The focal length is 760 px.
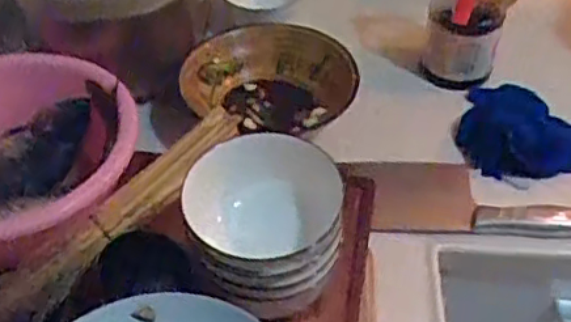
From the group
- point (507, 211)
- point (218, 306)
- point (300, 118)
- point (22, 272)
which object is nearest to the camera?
point (218, 306)

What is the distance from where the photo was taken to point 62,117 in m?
0.768

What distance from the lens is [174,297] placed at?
59.6 centimetres

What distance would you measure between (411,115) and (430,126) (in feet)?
0.081

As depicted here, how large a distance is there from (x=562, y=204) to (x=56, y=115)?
518mm

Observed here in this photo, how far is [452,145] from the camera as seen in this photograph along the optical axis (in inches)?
34.06

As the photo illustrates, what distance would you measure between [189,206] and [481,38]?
1.392 ft

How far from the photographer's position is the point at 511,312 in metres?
0.843

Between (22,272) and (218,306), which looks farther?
(22,272)

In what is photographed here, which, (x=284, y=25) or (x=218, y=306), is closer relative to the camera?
(x=218, y=306)

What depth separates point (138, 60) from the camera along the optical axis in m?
0.810

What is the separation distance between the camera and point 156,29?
803 millimetres

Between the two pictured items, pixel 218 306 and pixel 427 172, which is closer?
pixel 218 306

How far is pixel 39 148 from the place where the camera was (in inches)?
30.24

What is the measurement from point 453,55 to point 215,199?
0.397m

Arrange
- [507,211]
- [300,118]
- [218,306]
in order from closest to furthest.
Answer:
[218,306], [507,211], [300,118]

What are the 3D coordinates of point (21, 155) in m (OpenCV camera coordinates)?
(-0.272, -0.006, 0.767)

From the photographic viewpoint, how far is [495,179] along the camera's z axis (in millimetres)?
817

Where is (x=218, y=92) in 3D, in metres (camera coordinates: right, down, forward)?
(-0.077, -0.078, 0.863)

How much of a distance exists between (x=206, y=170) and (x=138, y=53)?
25.0cm

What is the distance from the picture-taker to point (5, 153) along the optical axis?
0.764 m

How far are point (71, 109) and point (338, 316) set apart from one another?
343mm

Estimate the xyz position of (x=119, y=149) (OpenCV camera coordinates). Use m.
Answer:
(-0.170, -0.011, 0.768)
